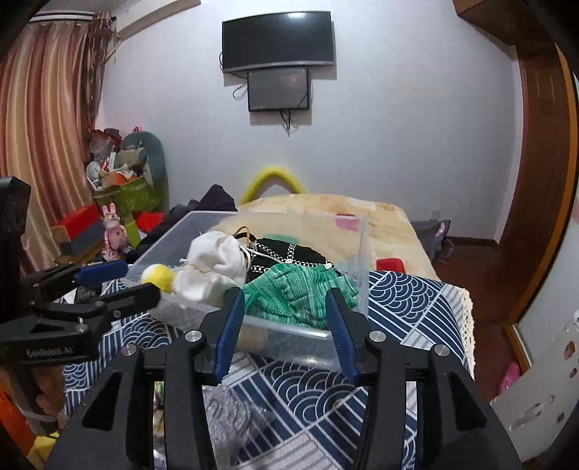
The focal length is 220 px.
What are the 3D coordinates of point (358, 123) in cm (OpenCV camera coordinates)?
(49.2, -76.7, 125.9)

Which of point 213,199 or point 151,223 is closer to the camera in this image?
point 213,199

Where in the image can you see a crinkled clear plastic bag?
(231, 412)

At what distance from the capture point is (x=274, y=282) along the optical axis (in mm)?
189

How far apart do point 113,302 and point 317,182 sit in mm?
1521

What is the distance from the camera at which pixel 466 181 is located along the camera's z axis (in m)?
1.272

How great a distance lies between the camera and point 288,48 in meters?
1.013

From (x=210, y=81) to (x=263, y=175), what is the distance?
821mm

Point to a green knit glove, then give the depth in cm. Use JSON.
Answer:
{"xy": [297, 293], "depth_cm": 17.8}

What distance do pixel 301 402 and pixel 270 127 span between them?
1.508 metres

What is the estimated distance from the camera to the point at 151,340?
0.719ft

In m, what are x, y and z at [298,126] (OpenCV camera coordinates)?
(0.101, -0.751, 1.336)

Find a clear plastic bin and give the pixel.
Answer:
[312,348]

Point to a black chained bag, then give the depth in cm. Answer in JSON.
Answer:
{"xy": [285, 253], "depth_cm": 26.2}

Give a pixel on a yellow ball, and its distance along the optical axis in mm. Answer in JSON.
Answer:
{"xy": [157, 277], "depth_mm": 213}

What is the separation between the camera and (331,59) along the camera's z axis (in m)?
1.020

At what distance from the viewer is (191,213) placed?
0.317m

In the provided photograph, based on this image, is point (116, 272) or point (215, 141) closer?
point (116, 272)

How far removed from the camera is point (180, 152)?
1.519 meters

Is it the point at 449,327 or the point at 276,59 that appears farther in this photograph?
the point at 276,59

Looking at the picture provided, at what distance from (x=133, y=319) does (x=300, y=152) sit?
4.643ft

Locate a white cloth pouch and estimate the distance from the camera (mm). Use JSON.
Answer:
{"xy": [213, 260], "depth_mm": 206}

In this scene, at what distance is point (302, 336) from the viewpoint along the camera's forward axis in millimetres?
143
